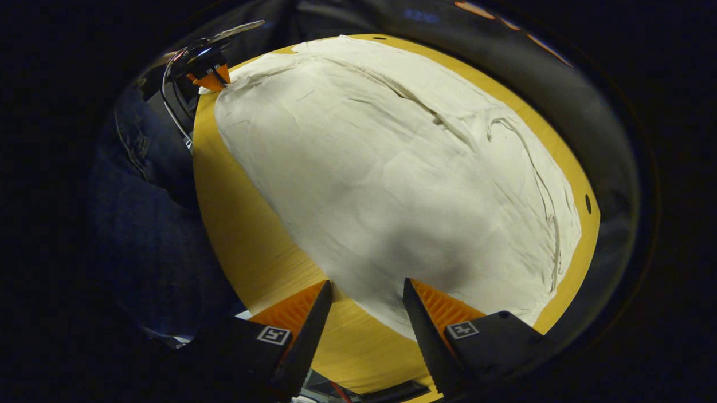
At what distance from the camera does the spot at column 491, row 93 appear (m)? Tell me briefly.
=> The spot at column 491, row 93 sits about 0.23 m away.
Report the point-to-point distance between the table @ column 246, row 237 and the trousers @ column 395, row 169. Answer in m. Tell me briefly.
=> About 0.16 m apart.
Compared to the spot at column 399, row 270, how much farther from the lens is the spot at column 258, row 183 (m)? Tell me briefly.
=> The spot at column 258, row 183 is 0.03 m farther back.
Could you check if the table @ column 246, row 237 is closer to the camera than 0.31 m?
=> yes
